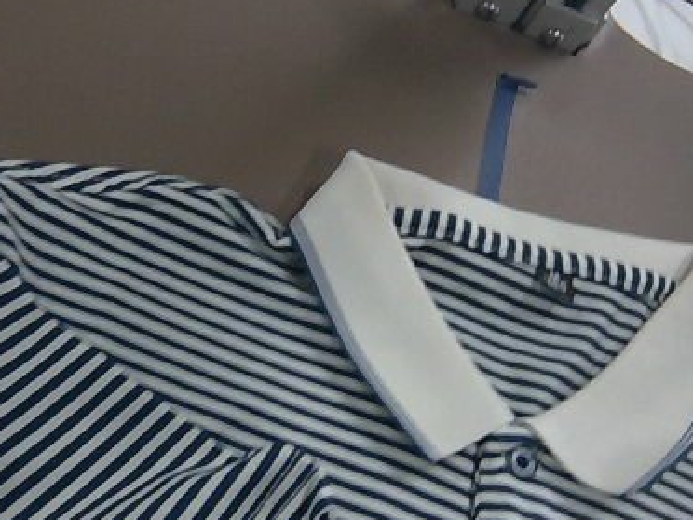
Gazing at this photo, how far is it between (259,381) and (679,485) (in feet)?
0.53

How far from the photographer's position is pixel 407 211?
0.32m

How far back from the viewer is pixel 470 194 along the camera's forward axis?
351mm

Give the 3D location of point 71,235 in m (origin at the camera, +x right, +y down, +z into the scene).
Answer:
(-0.089, -0.008, 0.278)

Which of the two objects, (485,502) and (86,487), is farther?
(485,502)

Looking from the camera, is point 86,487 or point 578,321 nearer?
point 86,487

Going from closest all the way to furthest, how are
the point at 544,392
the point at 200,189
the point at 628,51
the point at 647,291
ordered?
the point at 200,189
the point at 544,392
the point at 647,291
the point at 628,51

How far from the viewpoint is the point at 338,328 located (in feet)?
0.97

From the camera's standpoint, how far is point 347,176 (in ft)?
1.03

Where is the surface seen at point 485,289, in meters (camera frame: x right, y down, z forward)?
(0.052, 0.011, 0.327)

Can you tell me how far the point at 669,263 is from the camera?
0.36 metres

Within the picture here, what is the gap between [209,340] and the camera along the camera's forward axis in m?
0.28

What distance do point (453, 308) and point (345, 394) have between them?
5.9 cm

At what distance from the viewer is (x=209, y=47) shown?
33.7cm

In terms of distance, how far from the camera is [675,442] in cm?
31.2

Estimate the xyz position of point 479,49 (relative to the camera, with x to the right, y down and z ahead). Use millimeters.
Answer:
(58, -92, 387)

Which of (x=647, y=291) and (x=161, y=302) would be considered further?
(x=647, y=291)

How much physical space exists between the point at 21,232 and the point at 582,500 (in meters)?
0.21

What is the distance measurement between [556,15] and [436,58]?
0.06m

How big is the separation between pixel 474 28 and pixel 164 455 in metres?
0.24

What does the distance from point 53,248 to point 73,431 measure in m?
0.06

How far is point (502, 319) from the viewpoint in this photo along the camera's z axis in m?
0.33

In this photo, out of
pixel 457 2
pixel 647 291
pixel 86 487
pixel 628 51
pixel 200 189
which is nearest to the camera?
pixel 86 487
